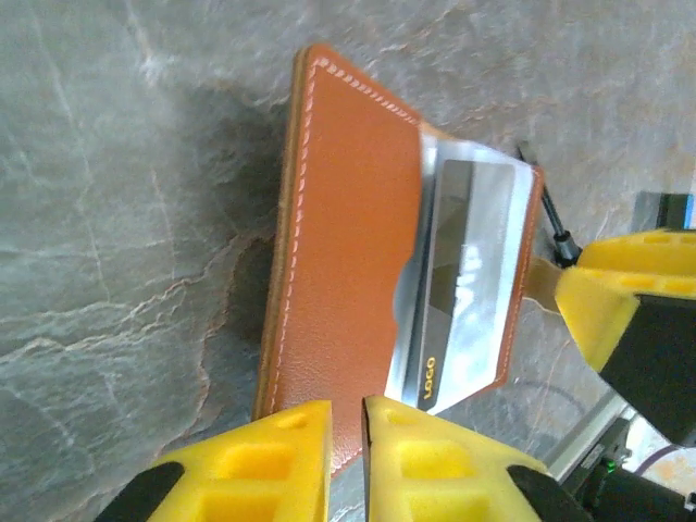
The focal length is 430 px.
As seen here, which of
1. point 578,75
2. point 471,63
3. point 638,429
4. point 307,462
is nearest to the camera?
point 307,462

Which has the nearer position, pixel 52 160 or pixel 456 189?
pixel 52 160

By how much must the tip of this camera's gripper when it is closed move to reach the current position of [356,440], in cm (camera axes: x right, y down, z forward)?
(0.3, 1.8, 3.3)

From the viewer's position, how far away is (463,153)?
14.0 centimetres

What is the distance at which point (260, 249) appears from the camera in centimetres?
10.7

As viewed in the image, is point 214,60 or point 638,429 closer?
point 214,60

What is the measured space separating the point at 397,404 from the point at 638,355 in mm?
111

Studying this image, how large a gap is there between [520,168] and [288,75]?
4.06 inches

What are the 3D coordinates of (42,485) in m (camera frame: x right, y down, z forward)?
(-0.058, 0.043, 0.082)

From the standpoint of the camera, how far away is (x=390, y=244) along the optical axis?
0.121 m

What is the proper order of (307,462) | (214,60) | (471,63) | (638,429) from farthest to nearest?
(638,429) → (471,63) → (214,60) → (307,462)

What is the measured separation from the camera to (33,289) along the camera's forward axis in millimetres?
76

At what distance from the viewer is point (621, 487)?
346 millimetres

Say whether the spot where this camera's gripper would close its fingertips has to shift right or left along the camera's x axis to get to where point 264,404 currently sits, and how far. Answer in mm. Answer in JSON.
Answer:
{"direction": "left", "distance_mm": 19}

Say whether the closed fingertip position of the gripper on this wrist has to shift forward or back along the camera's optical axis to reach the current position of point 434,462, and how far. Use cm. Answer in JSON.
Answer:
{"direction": "back", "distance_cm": 2.3}

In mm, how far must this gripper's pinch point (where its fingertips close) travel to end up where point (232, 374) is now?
33

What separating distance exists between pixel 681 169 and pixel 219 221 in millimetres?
526

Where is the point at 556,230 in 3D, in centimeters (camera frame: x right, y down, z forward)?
(11.2, -1.7, 22.3)

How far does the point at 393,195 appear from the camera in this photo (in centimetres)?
11.8

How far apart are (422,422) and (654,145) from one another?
39.3 centimetres

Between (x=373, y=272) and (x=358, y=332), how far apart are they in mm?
17

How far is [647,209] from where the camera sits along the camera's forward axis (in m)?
0.374

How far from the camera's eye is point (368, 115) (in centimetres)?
10.5

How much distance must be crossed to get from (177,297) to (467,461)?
2.62 inches

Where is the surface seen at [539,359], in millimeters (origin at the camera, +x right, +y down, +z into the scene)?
(117, 58, 253)

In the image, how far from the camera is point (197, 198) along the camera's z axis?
0.307 feet

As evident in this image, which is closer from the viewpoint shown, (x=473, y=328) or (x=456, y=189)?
(x=456, y=189)
